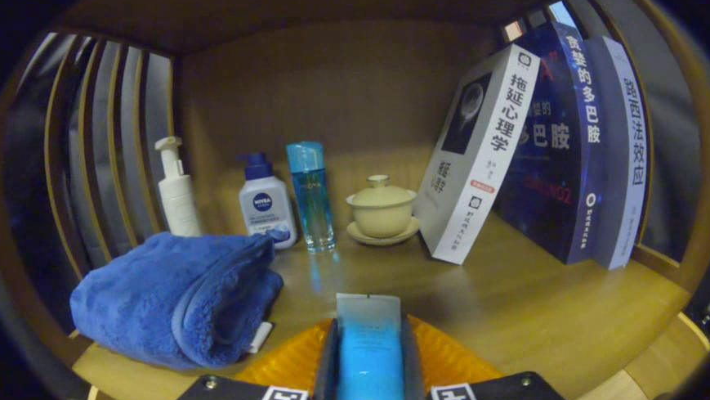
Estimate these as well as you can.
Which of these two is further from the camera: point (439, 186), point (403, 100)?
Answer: Point (403, 100).
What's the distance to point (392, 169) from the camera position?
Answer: 37.9 cm.
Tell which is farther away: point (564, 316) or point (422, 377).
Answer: Point (564, 316).
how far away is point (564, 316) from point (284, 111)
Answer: 41.3 cm.
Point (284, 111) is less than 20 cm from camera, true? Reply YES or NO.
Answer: NO.
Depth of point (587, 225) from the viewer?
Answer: 17.5 cm.
